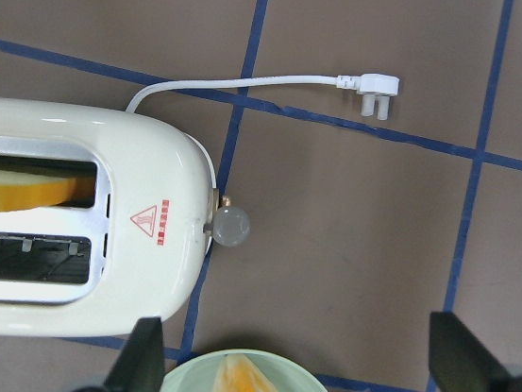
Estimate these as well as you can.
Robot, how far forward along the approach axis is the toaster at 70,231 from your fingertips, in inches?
3.2 inches or so.
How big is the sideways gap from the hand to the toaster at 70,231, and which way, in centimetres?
Around 11.6 centimetres left.
